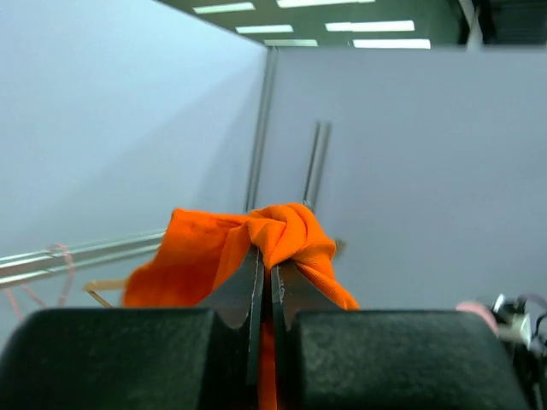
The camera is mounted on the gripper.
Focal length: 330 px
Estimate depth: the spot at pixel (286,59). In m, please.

1.022 m

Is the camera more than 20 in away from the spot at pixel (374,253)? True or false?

true

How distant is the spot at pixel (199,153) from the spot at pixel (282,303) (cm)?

90.4 cm

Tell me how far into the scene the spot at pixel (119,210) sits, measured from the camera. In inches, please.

31.3 in

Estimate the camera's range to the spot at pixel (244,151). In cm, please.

108.2 cm

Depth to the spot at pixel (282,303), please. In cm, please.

8.0 cm

